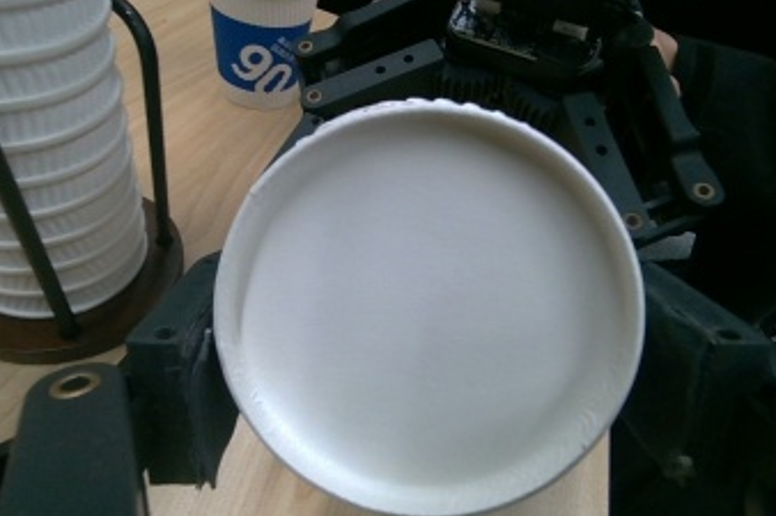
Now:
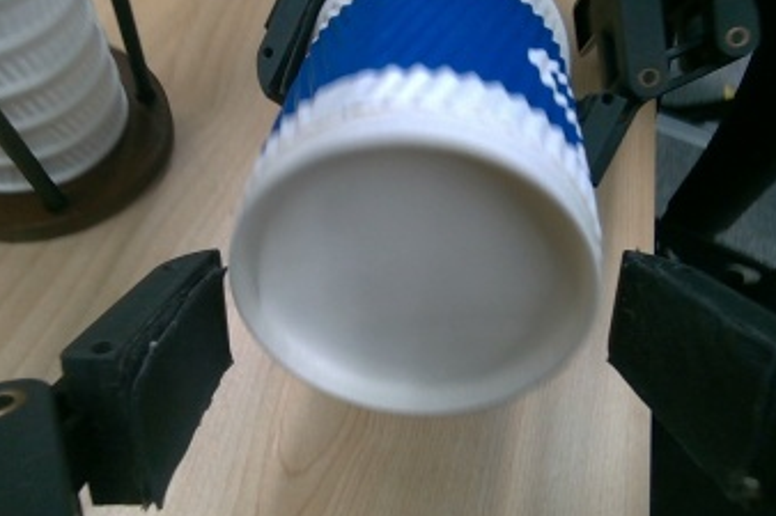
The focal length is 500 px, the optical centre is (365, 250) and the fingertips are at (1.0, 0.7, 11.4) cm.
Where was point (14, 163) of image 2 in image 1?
[44, 294]
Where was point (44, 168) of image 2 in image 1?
[68, 299]
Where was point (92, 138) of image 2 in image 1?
[114, 276]
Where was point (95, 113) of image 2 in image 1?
[120, 256]
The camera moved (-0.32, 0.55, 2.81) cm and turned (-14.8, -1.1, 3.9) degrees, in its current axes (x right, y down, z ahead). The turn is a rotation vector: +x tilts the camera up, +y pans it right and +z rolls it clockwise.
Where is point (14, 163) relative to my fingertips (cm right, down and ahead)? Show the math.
In image 1: (44, 294)
Lens distortion: small
Corrected for the turn = (44, 294) rotated by (14.8, 1.1, -3.9) degrees = (55, 186)
Disparity in x = 55 − 14 = 41 px
Pixels from centre = 55 − 365 = -310 px
Depth = (focal length × move right − pixels from centre × move ahead) / disparity = (500 × (-0.32) − (-310) × 2.81) / 41 = (-160 − (-871.1)) / 41 = 711.1 / 41 = 17.3 cm
Right of the camera ≈ -12.3 cm
Down from the camera ≈ -3.0 cm
Offset = (right, down, depth) − fingertips = (-12.3, -3.0, 17.3) − (1.0, 0.7, 11.4) = (-13.3, -3.7, 5.9) cm
Is that point where the fingertips would close? no
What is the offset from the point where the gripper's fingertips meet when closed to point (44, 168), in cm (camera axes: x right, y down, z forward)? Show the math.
In image 1: (68, 299)
Lens distortion: small
Corrected for the turn = (68, 299) rotated by (14.8, 1.1, -3.9) degrees = (80, 189)
Disparity in x = 80 − 44 = 36 px
Pixels from centre = 80 − 365 = -285 px
Depth = (focal length × move right − pixels from centre × move ahead) / disparity = (500 × (-0.32) − (-285) × 2.81) / 36 = (-160 − (-800.85)) / 36 = 640.85 / 36 = 17.8 cm
Right of the camera ≈ -11.6 cm
Down from the camera ≈ -2.9 cm
Offset = (right, down, depth) − fingertips = (-11.6, -2.9, 17.8) − (1.0, 0.7, 11.4) = (-12.6, -3.6, 6.4) cm
Is that point where the fingertips would close? no
